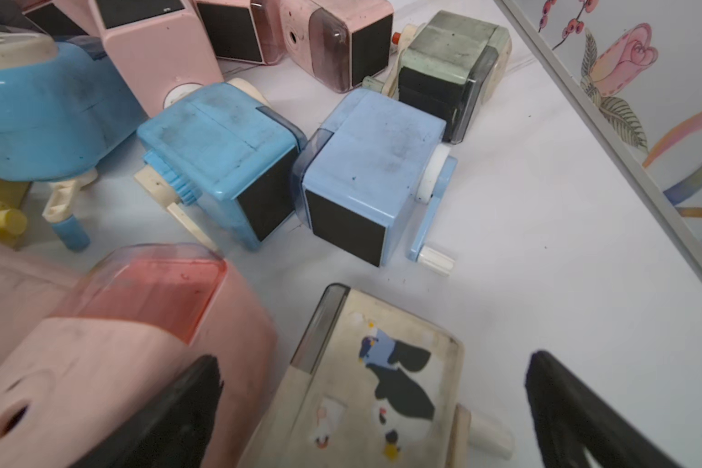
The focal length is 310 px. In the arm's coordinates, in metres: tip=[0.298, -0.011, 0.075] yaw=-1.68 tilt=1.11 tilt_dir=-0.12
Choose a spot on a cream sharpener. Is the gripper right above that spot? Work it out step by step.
Cream sharpener: pixel (367, 392)
Spot straight below the gripper: (368, 387)
Gap right in the picture ~ -0.001 m
Gap up in the picture ~ -0.002 m
Picture right, in the arm's axes = (cos(yaw), sin(yaw)) = (cos(-1.68), sin(-1.68)) = (-0.109, -0.994)
Picture up, in the arm's axes = (-sin(yaw), cos(yaw)) = (0.994, -0.109)
Move = gap right * picture right + gap up * picture up = -0.001 * (-0.109, -0.994) + (-0.002) * (0.994, -0.109) = (-0.002, 0.001) m
New position = tip + move = (0.298, -0.011) + (-0.002, 0.001) = (0.296, -0.010) m
Length of the move = sqrt((-0.002)**2 + 0.001**2) = 0.002 m
Lined up (within 0.02 m)? 0.002 < 0.02, so yes
